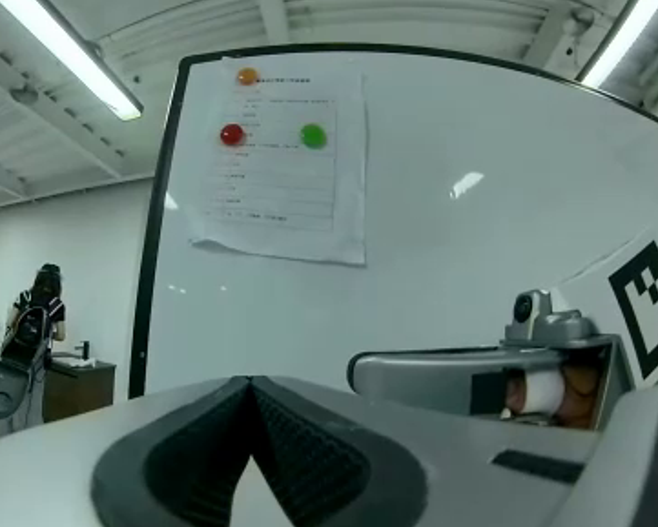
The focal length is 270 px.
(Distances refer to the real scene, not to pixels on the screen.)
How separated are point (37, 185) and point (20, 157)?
671 mm

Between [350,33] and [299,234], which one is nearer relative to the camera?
[299,234]

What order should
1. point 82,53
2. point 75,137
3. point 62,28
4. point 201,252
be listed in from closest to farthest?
point 201,252, point 62,28, point 82,53, point 75,137

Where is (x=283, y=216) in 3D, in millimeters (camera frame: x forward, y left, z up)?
(306, 50, 54)

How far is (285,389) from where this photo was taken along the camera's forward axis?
0.100 metres

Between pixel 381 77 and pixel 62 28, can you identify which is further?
pixel 62 28

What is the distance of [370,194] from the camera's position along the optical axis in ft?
1.063

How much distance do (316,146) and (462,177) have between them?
0.188m

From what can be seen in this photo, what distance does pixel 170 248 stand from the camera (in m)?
0.281

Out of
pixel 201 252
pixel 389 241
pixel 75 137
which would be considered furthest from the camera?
pixel 75 137

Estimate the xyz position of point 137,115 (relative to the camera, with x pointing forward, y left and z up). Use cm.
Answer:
(137.2, 121.6, 99.9)

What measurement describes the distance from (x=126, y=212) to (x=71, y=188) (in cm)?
93.7

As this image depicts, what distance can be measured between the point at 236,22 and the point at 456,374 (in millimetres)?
1900

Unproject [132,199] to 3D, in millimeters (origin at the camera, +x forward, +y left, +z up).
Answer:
(2447, 2125, 704)

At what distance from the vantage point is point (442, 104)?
36.7 centimetres

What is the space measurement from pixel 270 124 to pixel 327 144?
0.262ft

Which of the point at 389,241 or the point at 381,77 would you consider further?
the point at 381,77

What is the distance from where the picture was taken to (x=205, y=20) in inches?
45.17

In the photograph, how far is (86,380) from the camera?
5.631ft

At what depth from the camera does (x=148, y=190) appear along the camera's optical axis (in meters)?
2.482

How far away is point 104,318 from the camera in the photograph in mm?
2170

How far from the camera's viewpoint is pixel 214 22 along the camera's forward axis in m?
1.176

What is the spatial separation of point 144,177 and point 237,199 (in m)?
2.850
